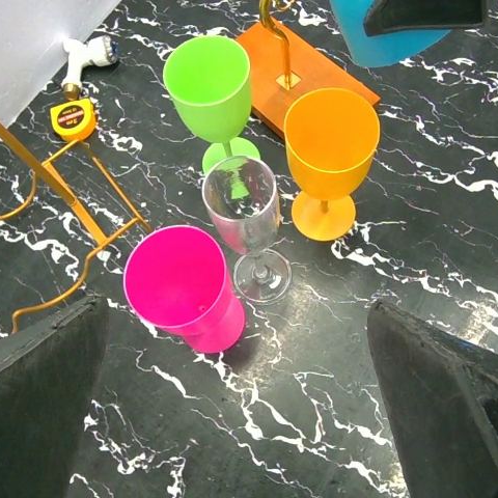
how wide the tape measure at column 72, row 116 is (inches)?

About 2.3 inches, judging by the image.

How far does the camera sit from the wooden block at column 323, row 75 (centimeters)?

Roughly 58.3 centimeters.

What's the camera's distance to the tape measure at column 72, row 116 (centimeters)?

Estimated at 61.0 centimeters.

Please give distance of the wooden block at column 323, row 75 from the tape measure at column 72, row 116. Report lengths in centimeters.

approx 34.2 centimeters

